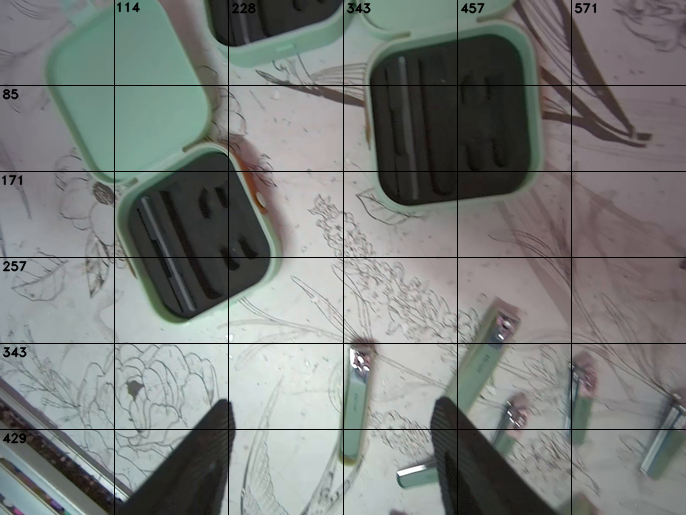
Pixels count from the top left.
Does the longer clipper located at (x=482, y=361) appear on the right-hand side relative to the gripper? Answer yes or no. yes
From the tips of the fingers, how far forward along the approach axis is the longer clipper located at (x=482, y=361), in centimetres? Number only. 8.3
